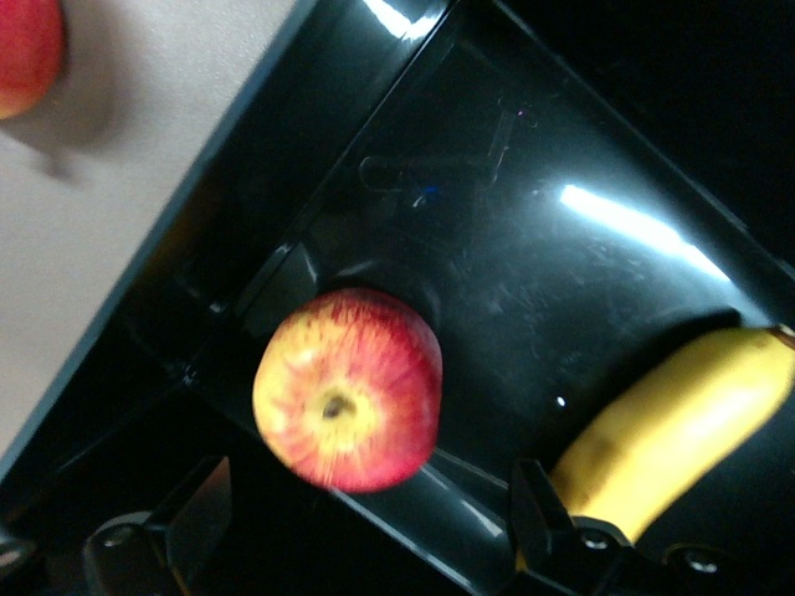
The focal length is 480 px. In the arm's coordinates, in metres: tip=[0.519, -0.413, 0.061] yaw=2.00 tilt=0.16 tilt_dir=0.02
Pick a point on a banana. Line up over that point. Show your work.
Banana: at (711, 396)
Where the gripper would land: (371, 485)
Error right in the image ~ 0.127 m
Error up in the image ~ 0.020 m
Image right, in the arm's axes = (cos(yaw), sin(yaw)) = (cos(2.00), sin(2.00)) = (-0.416, 0.909)
Image up, in the arm's axes = (-sin(yaw), cos(yaw)) = (-0.909, -0.416)
Move = error right * image right + error up * image up = 0.127 * (-0.416, 0.909) + 0.020 * (-0.909, -0.416) = (-0.071, 0.107) m
Target = tip + move = (0.519, -0.413) + (-0.071, 0.107) = (0.448, -0.306) m
Distance to move = sqrt((-0.071)**2 + 0.107**2) = 0.128 m
Lined up before the move (within 0.02 m)? 0.128 >= 0.02, so no
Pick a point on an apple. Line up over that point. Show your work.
Apple: at (349, 373)
Where the gripper would land: (371, 485)
Error right in the image ~ -0.005 m
Error up in the image ~ 0.041 m
Image right, in the arm's axes = (cos(yaw), sin(yaw)) = (cos(2.00), sin(2.00)) = (-0.416, 0.909)
Image up, in the arm's axes = (-sin(yaw), cos(yaw)) = (-0.909, -0.416)
Move = error right * image right + error up * image up = -0.005 * (-0.416, 0.909) + 0.041 * (-0.909, -0.416) = (-0.035, -0.022) m
Target = tip + move = (0.519, -0.413) + (-0.035, -0.022) = (0.484, -0.435) m
Distance to move = sqrt((-0.035)**2 + (-0.022)**2) = 0.041 m
Lined up before the move (within 0.02 m)? 0.041 >= 0.02, so no
